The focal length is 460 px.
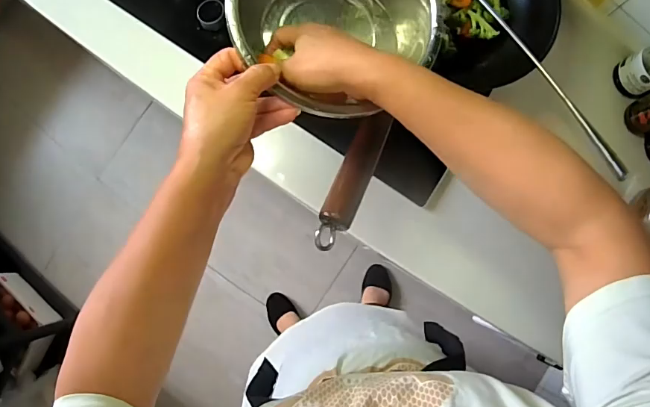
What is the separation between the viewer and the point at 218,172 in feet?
1.062

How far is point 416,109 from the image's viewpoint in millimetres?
328

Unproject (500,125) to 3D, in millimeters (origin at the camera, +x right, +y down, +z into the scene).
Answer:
(120, -52, 295)

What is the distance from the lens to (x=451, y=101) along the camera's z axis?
1.018 ft

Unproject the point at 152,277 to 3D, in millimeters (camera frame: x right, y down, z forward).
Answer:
(-120, 53, 304)

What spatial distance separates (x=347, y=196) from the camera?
42.9cm

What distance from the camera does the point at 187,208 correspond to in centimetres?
31.1

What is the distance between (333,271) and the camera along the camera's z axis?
4.338 feet

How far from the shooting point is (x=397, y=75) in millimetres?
325

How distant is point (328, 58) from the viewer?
1.136ft

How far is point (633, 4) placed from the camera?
0.769 m

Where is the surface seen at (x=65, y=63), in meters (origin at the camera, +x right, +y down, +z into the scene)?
(-0.835, -0.423, 1.245)
